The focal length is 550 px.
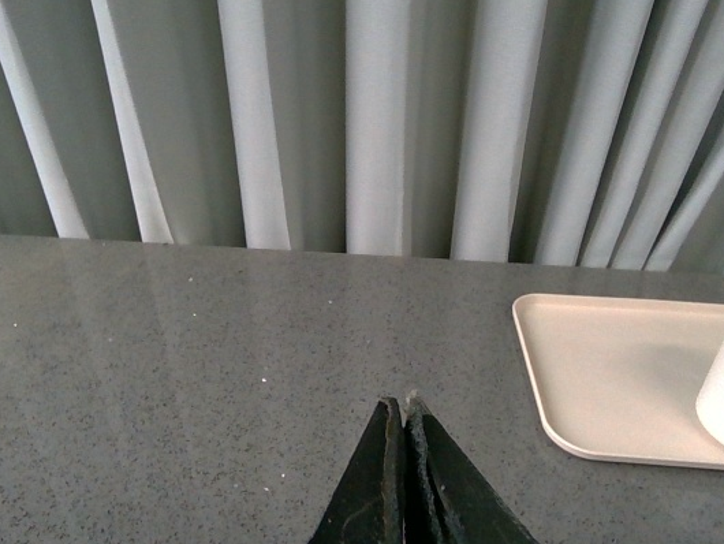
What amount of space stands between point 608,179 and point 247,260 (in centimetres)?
43.0

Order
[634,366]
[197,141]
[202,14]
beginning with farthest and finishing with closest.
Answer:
[197,141] → [202,14] → [634,366]

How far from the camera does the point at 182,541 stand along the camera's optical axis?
33.3 centimetres

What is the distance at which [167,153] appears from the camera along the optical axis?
0.63 meters

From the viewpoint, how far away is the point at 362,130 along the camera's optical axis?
606 millimetres

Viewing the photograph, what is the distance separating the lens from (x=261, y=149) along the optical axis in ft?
2.02

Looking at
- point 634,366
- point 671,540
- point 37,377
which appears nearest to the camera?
point 671,540

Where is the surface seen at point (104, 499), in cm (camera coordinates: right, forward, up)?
(-17.6, 35.8, -15.5)

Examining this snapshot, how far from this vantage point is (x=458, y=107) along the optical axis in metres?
0.61

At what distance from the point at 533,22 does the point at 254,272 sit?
39.1cm

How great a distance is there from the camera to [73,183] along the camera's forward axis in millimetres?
666

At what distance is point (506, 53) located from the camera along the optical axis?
0.55 metres

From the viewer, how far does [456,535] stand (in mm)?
65

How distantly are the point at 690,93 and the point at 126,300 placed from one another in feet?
2.03

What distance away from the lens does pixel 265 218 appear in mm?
673

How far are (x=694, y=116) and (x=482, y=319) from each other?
294 millimetres

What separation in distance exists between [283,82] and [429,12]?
0.16 meters

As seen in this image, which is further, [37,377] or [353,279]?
[353,279]

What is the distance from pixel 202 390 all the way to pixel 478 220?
37.5cm

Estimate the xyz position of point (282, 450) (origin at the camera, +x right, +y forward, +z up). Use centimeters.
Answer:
(-6.0, 40.1, -13.4)

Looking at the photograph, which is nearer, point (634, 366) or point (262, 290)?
point (634, 366)

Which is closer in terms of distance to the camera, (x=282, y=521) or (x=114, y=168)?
(x=282, y=521)

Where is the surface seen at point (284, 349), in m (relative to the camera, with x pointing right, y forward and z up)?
(-0.074, 0.514, -0.074)
